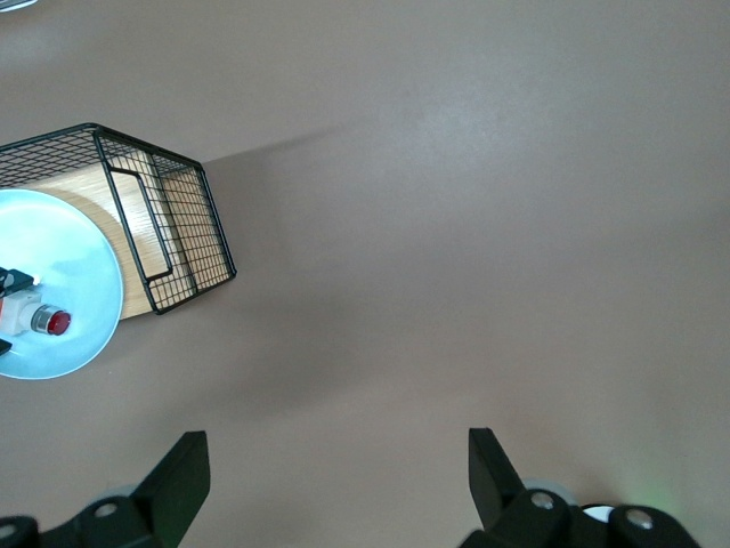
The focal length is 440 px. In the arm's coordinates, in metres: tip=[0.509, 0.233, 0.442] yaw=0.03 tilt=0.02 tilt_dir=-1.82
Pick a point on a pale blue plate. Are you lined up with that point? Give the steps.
Pale blue plate: pixel (51, 242)
Where the gripper would land: (358, 276)
Gap right in the picture ~ -0.290 m
Gap up in the picture ~ 0.061 m
Picture right, in the arm's axes = (cos(yaw), sin(yaw)) = (cos(0.03), sin(0.03)) = (1.000, 0.030)
Picture up, in the arm's axes = (-sin(yaw), cos(yaw)) = (-0.030, 1.000)
Move = gap right * picture right + gap up * picture up = -0.290 * (1.000, 0.030) + 0.061 * (-0.030, 1.000) = (-0.292, 0.052) m
Goal = tip + move = (0.509, 0.233) + (-0.292, 0.052) = (0.217, 0.285) m
Length of the move = sqrt((-0.292)**2 + 0.052**2) = 0.297 m
Lined up (within 0.02 m)? 0.297 >= 0.02, so no
